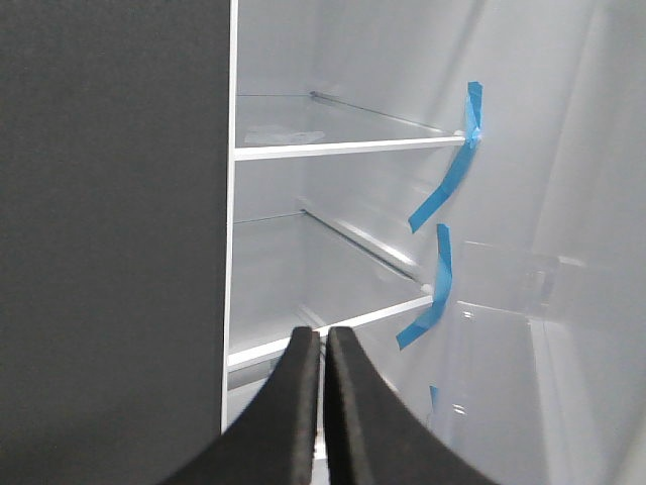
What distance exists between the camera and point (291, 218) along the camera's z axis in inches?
34.84

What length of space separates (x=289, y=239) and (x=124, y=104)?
0.59 metres

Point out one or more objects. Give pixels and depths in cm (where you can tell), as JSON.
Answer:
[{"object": "dark grey panel", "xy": [112, 232], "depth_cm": 34.2}, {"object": "clear bin", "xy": [515, 288]}]

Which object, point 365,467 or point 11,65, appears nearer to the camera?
point 365,467

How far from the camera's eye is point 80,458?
403 mm

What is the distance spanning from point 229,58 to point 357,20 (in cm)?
44.6

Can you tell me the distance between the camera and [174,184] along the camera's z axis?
0.35 meters

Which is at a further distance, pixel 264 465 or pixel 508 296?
pixel 508 296

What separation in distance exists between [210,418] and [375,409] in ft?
1.47

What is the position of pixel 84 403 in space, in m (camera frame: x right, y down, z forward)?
(-0.182, 0.138, 0.382)

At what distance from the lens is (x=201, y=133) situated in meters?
0.35

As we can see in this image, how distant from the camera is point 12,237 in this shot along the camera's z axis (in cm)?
30.2

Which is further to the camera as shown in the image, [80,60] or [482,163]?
[482,163]

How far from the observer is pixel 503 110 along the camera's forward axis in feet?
1.91

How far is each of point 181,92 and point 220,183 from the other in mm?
77

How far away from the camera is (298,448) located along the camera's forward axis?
67 mm

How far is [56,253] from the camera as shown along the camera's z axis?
1.058 feet

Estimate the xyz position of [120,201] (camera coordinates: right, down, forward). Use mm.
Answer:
(-137, -14, 337)
